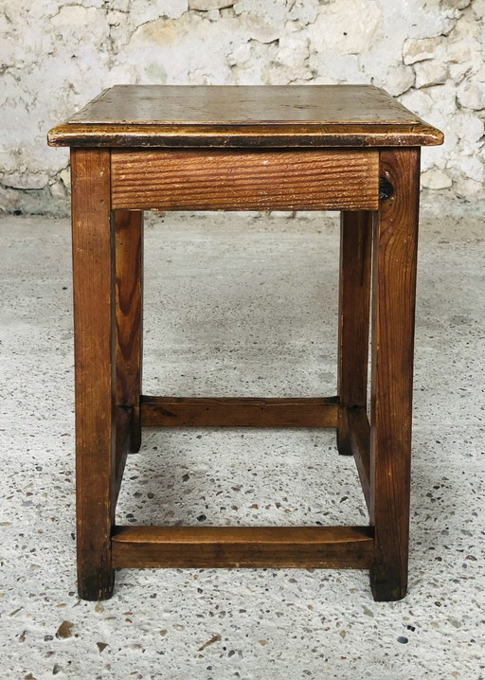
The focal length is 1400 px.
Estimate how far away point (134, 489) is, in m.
1.523
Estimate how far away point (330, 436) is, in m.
1.675
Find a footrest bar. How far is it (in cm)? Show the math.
Location: (242, 547)
Opposite edges: (112, 547), (371, 547)
Size in the image = 371 − 112 = 259 px
Actual size ≈ 24.4 cm
Distance = focal length × actual size / size in the image = 1400 × 24.4 / 259 = 131.9 cm
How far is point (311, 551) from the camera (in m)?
1.316
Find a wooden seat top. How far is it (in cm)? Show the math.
Location: (244, 116)
Opposite edges: (48, 134), (435, 128)
Size in the image = √((435 − 48)² + (134 − 128)²) = 387 px
Actual size ≈ 33.9 cm
Distance = focal length × actual size / size in the image = 1400 × 33.9 / 387 = 122.6 cm
